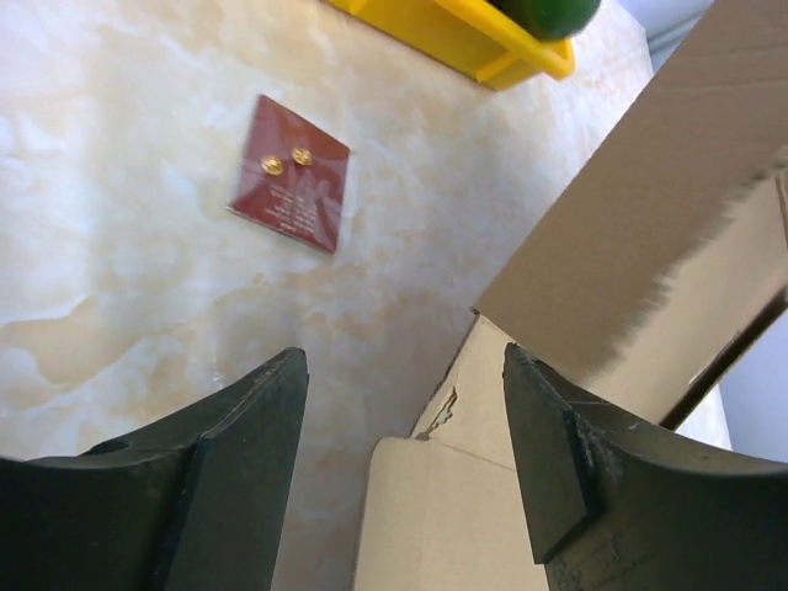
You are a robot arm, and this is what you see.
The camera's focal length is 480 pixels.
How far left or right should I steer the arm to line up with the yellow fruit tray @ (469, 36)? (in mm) Something like 43 mm right.
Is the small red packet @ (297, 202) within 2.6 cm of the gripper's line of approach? no
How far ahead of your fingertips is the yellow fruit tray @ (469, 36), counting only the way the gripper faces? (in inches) 10.3 in along the approach axis.
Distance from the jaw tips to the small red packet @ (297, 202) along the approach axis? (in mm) 114 mm more.
